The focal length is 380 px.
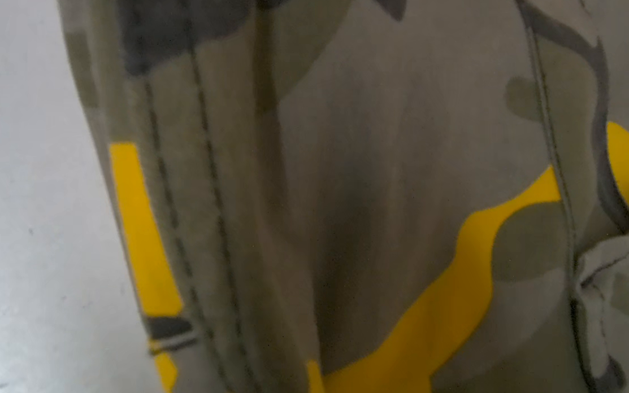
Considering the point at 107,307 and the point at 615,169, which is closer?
the point at 107,307

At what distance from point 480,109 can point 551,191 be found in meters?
0.047

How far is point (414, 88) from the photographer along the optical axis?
0.409ft

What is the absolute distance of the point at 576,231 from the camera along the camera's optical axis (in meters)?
0.165

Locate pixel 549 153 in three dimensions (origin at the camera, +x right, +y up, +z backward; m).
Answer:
(0.090, 0.015, -0.160)

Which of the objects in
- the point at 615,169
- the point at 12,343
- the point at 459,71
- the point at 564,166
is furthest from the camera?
the point at 615,169

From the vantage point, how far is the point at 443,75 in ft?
0.433

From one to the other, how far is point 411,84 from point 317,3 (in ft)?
0.126

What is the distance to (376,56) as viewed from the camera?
4.51 inches

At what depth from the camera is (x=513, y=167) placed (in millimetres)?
148

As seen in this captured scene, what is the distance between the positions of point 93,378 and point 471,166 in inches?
5.19

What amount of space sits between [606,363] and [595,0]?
0.476 ft

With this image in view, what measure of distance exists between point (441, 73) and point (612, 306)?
0.393 ft

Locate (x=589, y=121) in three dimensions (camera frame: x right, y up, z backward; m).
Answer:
(0.114, 0.029, -0.177)

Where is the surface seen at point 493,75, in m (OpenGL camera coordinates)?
(0.062, 0.040, -0.146)

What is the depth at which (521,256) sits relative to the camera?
148mm

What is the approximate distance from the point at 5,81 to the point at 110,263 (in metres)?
0.048

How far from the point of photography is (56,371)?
0.288ft

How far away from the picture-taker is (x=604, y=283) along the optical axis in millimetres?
169

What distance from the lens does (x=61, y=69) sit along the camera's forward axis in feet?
0.297

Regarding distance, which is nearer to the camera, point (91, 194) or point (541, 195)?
point (91, 194)

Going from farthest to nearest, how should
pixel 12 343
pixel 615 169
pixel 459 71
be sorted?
1. pixel 615 169
2. pixel 459 71
3. pixel 12 343

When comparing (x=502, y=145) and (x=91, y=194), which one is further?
(x=502, y=145)
